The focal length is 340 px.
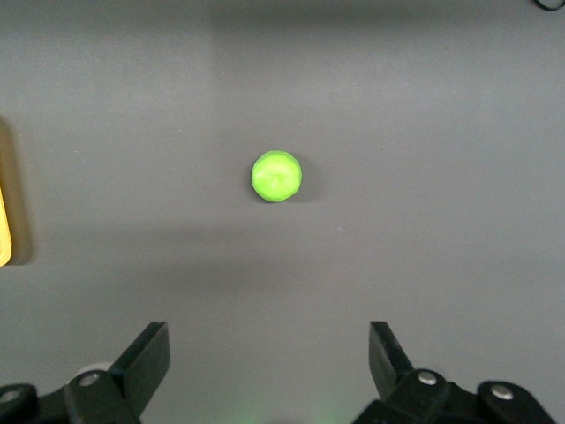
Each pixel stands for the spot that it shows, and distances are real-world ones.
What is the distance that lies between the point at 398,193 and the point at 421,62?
20.7 cm

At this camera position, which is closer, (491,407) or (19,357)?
(491,407)

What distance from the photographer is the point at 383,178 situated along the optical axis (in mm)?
566

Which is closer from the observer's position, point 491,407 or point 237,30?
point 491,407

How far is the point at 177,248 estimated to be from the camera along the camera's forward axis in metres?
0.606

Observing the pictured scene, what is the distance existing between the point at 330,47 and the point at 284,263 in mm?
361

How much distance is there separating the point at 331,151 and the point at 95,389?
50.0 cm

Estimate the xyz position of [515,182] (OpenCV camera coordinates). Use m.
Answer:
(0.381, -0.051, 0.561)

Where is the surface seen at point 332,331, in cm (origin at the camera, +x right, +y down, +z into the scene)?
(8.9, 22.1, 63.8)

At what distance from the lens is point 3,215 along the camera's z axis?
1.869 ft

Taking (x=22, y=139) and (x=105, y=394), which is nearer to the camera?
(x=105, y=394)

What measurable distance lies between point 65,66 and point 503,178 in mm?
731

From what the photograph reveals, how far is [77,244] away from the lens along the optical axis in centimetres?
61.0

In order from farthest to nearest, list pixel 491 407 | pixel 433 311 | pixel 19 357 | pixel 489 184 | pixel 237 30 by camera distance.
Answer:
1. pixel 19 357
2. pixel 433 311
3. pixel 489 184
4. pixel 237 30
5. pixel 491 407

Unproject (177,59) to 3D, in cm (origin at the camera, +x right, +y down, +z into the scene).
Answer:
(-16.7, -24.0, 53.0)

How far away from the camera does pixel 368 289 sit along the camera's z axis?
2.018 ft

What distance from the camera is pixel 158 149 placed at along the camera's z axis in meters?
0.564

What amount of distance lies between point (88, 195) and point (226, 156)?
0.252 metres

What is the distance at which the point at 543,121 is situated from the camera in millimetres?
536

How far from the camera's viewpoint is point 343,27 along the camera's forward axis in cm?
51.2

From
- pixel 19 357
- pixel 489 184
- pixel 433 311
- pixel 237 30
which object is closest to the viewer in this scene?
pixel 237 30

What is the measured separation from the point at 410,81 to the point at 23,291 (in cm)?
77.8

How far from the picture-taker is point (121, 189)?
0.583 m
